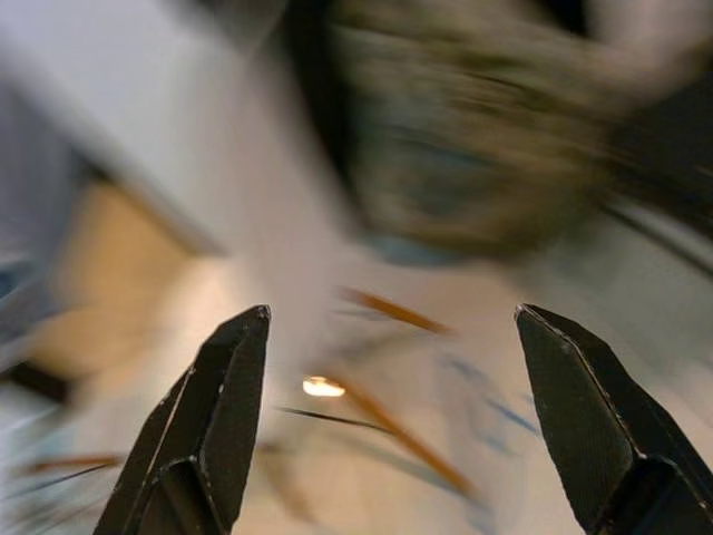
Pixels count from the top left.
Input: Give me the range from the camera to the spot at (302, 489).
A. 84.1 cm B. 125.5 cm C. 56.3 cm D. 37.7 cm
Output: A. 84.1 cm
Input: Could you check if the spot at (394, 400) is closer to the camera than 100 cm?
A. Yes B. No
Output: A. Yes
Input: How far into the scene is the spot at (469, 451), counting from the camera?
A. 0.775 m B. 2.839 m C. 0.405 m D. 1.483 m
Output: A. 0.775 m
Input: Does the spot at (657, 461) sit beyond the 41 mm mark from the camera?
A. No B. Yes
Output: B. Yes
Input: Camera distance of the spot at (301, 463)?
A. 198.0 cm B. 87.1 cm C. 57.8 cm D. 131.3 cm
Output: B. 87.1 cm
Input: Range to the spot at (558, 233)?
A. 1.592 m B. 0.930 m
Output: B. 0.930 m
